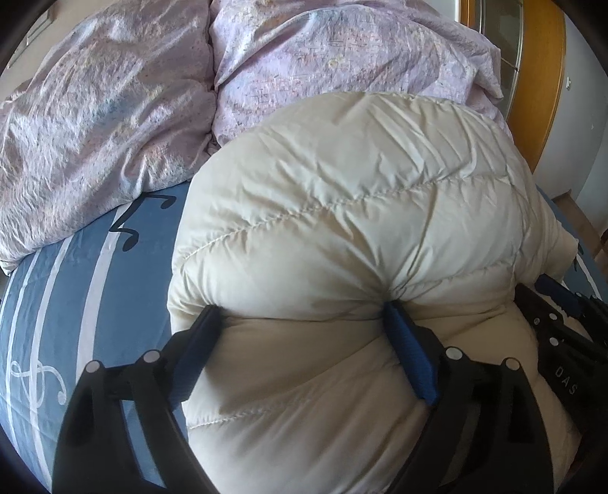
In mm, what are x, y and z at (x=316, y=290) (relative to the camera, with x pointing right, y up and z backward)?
(5, -16, -88)

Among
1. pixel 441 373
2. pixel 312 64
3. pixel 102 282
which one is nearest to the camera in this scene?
pixel 441 373

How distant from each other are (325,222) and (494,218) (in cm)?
7.9

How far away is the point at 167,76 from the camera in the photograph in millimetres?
196

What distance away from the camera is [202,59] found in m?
0.22

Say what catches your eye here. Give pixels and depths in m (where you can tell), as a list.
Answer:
- puffy jacket [353,227]: 0.087 m
- bedsheet [87,288]

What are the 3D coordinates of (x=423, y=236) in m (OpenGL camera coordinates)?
(0.049, 0.005, -0.086)

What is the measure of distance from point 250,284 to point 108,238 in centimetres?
26.3

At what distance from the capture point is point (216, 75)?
245 mm

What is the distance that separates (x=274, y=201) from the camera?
9.0 centimetres

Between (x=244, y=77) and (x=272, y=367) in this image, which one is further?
(x=244, y=77)

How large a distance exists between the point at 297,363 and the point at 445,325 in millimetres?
74

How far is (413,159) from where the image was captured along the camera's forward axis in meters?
0.08

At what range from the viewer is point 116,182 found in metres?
0.23

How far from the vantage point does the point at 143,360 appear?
61 mm

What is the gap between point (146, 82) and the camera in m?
0.18

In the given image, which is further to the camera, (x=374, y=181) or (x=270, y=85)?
(x=270, y=85)

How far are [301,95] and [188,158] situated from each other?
6.23 inches
